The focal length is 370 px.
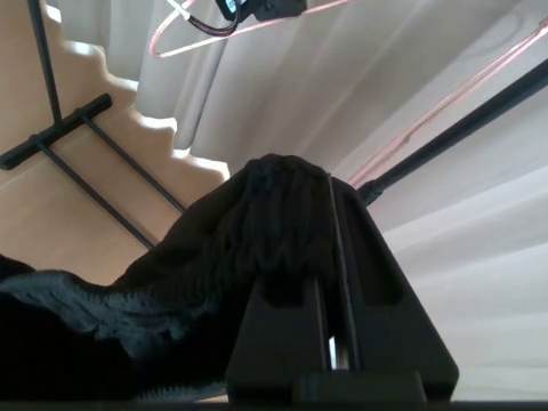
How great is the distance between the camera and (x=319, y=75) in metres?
0.802

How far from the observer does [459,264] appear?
0.918 metres

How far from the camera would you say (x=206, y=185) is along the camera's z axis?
1.364 metres

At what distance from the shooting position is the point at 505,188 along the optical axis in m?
0.694

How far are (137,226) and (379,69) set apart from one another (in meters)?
0.882

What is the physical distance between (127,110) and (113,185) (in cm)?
30.0

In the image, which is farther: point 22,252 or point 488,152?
point 22,252

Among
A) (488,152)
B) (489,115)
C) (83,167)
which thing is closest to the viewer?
(489,115)

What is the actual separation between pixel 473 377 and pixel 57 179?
4.947 ft

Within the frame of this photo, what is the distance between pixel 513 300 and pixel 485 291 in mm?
63

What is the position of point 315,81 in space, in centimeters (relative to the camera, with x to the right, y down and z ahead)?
(9.2, -27.3, 81.8)

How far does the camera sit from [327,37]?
70.8 cm

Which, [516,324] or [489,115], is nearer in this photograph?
[489,115]

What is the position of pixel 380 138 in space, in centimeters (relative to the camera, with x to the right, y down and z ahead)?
(23.8, -14.9, 82.2)

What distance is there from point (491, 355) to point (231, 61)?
111.6 centimetres

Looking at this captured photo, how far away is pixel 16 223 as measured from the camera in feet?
3.638

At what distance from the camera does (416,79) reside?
67.9cm

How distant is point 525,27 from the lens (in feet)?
1.678

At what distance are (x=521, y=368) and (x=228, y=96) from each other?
3.711 feet

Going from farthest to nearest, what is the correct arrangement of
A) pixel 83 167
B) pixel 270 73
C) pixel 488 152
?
1. pixel 83 167
2. pixel 270 73
3. pixel 488 152

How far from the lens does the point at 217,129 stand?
1168 mm

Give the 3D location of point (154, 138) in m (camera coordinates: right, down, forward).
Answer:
(-0.427, -0.240, 1.359)
